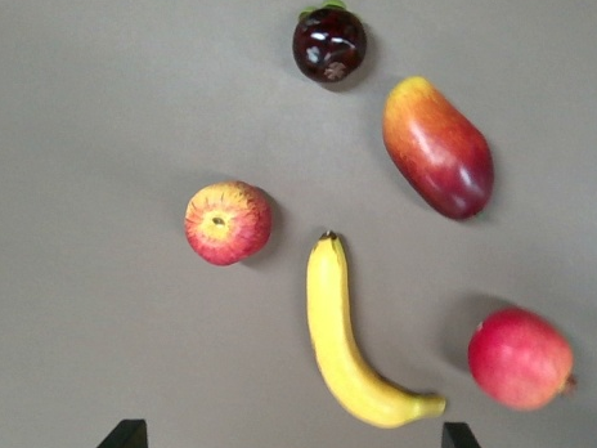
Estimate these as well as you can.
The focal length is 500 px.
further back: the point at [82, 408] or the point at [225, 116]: point at [82, 408]
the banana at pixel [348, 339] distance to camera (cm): 44
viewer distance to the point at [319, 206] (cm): 46
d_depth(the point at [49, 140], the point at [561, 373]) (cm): 17
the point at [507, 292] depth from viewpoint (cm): 42
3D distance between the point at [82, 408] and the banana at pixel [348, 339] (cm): 33
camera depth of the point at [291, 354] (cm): 48
